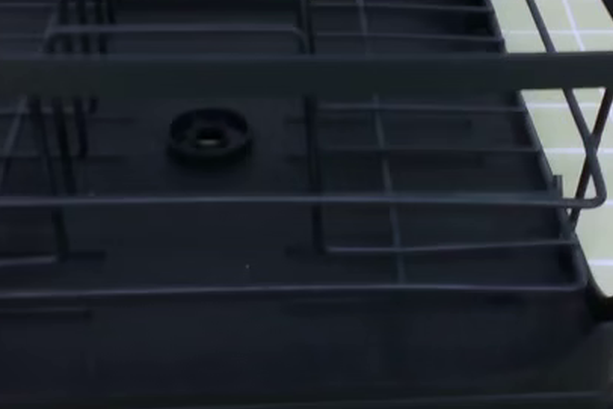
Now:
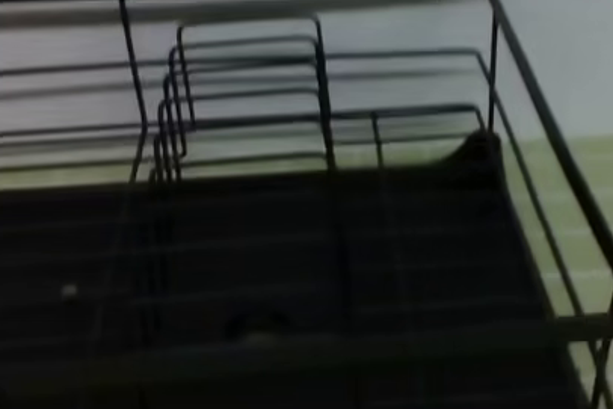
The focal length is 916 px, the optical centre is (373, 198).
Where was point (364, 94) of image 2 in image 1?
out of view
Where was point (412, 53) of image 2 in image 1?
out of view
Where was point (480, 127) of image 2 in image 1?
out of view
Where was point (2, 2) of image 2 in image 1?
out of view
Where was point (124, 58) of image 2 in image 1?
out of view
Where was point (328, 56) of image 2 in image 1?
out of view
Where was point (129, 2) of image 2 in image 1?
out of view
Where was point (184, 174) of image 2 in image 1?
out of view
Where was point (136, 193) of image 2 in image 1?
out of view
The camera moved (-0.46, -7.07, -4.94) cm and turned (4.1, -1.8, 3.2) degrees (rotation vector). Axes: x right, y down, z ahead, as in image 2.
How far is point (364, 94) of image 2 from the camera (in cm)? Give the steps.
Same point in image 1: out of view, so can't triangulate
Depth ~ 64.3 cm
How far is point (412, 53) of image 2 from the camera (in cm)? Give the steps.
Same point in image 1: out of view, so can't triangulate
Depth ~ 62.2 cm
